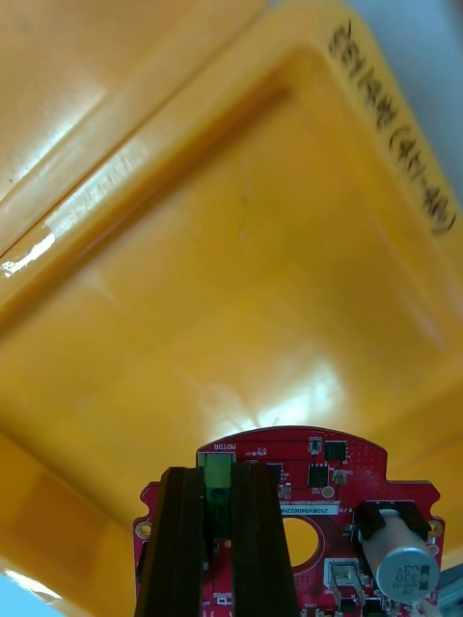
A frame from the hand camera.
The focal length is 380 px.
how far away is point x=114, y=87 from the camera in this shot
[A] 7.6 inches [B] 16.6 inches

A

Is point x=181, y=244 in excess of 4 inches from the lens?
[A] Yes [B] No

A

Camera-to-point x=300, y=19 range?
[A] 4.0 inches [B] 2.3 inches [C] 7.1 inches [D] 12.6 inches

C

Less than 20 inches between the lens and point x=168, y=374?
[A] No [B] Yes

B

